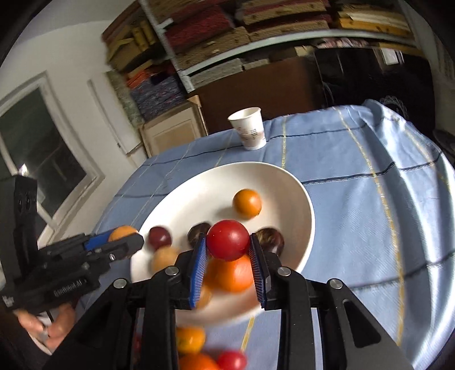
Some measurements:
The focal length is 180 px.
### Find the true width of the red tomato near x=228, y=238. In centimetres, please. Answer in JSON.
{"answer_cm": 2.9}

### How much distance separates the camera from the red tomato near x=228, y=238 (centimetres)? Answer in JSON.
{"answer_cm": 10.9}

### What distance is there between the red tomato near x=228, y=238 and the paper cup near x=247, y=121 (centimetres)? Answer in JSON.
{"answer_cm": 29.2}

